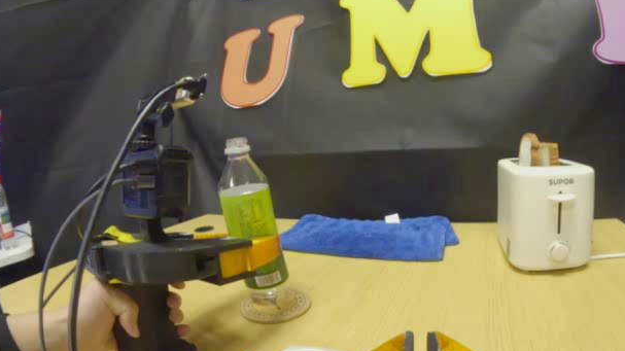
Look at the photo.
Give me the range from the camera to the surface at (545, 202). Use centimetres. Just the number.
37.1
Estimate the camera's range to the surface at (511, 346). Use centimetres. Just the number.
23.4
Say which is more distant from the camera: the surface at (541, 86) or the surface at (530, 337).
surface at (541, 86)
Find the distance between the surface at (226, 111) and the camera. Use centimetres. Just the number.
114.1
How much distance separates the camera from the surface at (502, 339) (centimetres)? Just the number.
24.9
